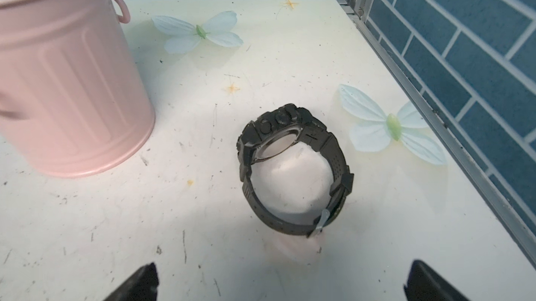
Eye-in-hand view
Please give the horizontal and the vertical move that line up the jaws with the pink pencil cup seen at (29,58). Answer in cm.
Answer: Needs 12.0 centimeters to the left and 6.2 centimeters up to point at the pink pencil cup seen at (29,58).
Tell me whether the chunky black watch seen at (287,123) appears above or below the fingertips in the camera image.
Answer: In the camera image, the chunky black watch seen at (287,123) is above the fingertips.
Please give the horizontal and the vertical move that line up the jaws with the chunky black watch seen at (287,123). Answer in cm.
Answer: Needs 0.7 centimeters to the right and 1.3 centimeters up to point at the chunky black watch seen at (287,123).
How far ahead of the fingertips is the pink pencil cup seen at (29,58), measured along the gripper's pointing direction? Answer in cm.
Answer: Close to 6.0 centimeters.
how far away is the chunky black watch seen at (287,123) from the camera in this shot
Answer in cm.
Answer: Around 17.4 centimeters.
